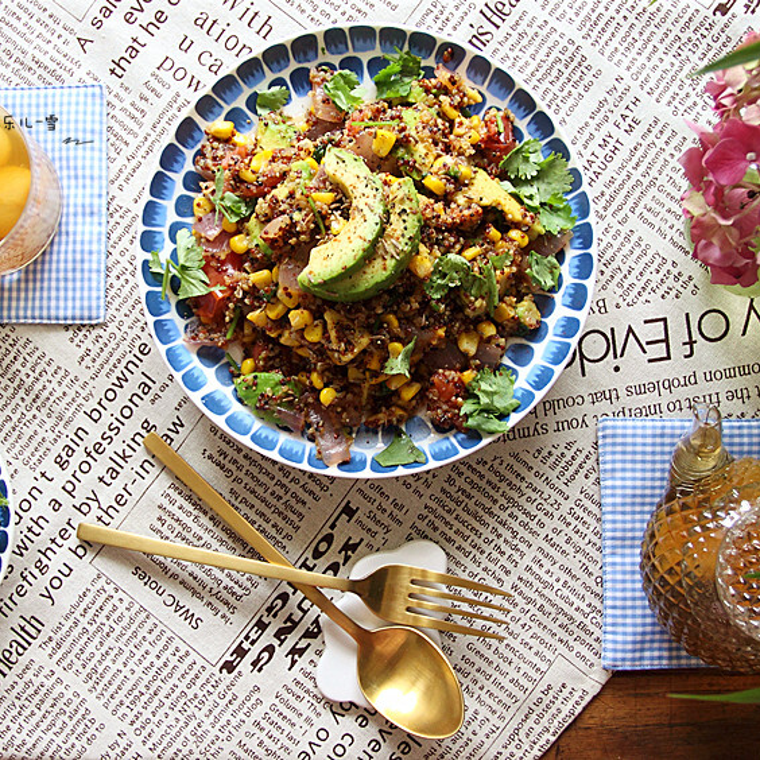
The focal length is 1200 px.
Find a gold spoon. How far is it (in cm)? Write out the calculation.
Pixel: (379, 651)
Edges: (147, 435), (457, 726)
Apparent size = √((457 - 147)² + (726 - 435)²) = 425 px
True size ≈ 20.7 cm
Depth = focal length · true size / apparent size = 1200 · 20.7 / 425 = 58.4 cm
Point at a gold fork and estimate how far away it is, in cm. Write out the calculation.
Pixel: (372, 588)
Edges: (77, 531), (505, 608)
Apparent size = √((505 - 77)² + (608 - 531)²) = 435 px
True size ≈ 20.9 cm
Depth = focal length · true size / apparent size = 1200 · 20.9 / 435 = 57.7 cm
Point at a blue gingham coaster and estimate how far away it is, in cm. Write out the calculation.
Pixel: (638, 501)
Edges: (603, 666), (732, 421)
Apparent size = √((732 - 603)² + (666 - 421)²) = 277 px
True size ≈ 13.6 cm
Depth = focal length · true size / apparent size = 1200 · 13.6 / 277 = 58.9 cm
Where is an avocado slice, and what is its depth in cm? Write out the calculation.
Pixel: (356, 225)
Edges: (325, 286), (363, 161)
Apparent size = √((363 - 325)² + (286 - 161)²) = 131 px
True size ≈ 5.6 cm
Depth = focal length · true size / apparent size = 1200 · 5.6 / 131 = 51.3 cm
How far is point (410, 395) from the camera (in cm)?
55.4
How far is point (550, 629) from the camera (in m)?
0.59
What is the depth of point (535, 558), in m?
0.59
